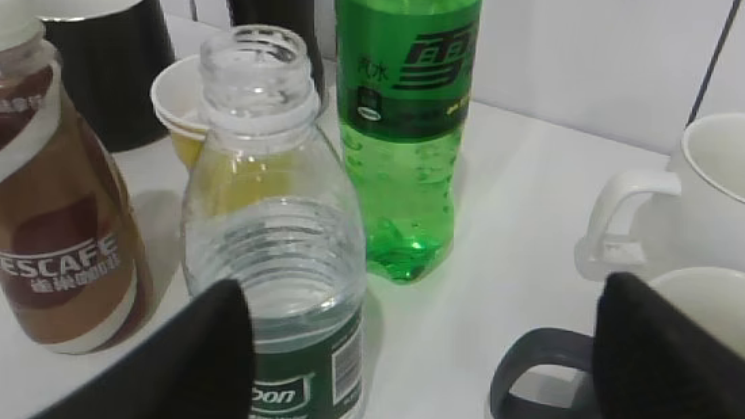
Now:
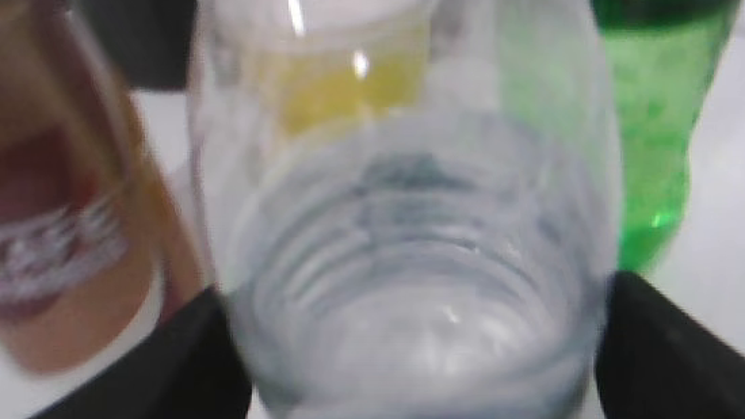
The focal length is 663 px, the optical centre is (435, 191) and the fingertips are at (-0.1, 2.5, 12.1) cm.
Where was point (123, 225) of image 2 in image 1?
[120, 247]
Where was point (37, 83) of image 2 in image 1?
[81, 171]
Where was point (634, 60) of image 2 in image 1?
[410, 152]
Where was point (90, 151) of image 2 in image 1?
[107, 206]
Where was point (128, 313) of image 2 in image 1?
[117, 300]
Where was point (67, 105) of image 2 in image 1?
[95, 182]
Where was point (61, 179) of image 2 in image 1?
[93, 222]
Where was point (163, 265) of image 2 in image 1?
[136, 272]
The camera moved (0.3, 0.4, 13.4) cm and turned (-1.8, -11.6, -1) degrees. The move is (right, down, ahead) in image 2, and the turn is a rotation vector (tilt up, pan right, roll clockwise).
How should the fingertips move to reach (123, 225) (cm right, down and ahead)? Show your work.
In image 1: (120, 247)
Lens distortion: small
With the camera's turn undone = (120, 247) rotated by (1.8, 11.6, 1) degrees = (272, 219)
Disparity in x = 272 - 123 = 149 px
Pixels from centre = 272 - 435 = -163 px
Depth = (focal length · move right - pixels from centre · move ahead) / disparity = (663 · 0.3 - (-163) · 13.4) / 149 = (198.9 - (-2184.2)) / 149 = 2383.1 / 149 = 16.0 cm
Right of the camera = (x - centre x) · depth / focal length = (123 - 435) · 16.0 / 663 = -7.5 cm
Down from the camera = (y - centre y) · depth / focal length = (225 - 191) · 16.0 / 663 = 0.8 cm
From the fingertips = (right, down, depth) - fingertips = (-7.5, 0.8, 16.0) - (-0.1, 2.5, 12.1) = (-7.4, -1.7, 3.9) cm
Between the fingers? no
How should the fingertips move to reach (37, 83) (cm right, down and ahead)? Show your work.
In image 1: (81, 171)
Lens distortion: small
With the camera's turn undone = (81, 171) rotated by (1.8, 11.6, 1) degrees = (239, 148)
Disparity in x = 239 - 37 = 202 px
Pixels from centre = 239 - 435 = -196 px
Depth = (focal length · move right - pixels from centre · move ahead) / disparity = (663 · 0.3 - (-196) · 13.4) / 202 = (198.9 - (-2626.4)) / 202 = 2825.3 / 202 = 14.0 cm
Right of the camera = (x - centre x) · depth / focal length = (37 - 435) · 14.0 / 663 = -8.4 cm
Down from the camera = (y - centre y) · depth / focal length = (83 - 191) · 14.0 / 663 = -2.3 cm
From the fingertips = (right, down, depth) - fingertips = (-8.4, -2.3, 14.0) - (-0.1, 2.5, 12.1) = (-8.3, -4.8, 1.9) cm
Between the fingers? no
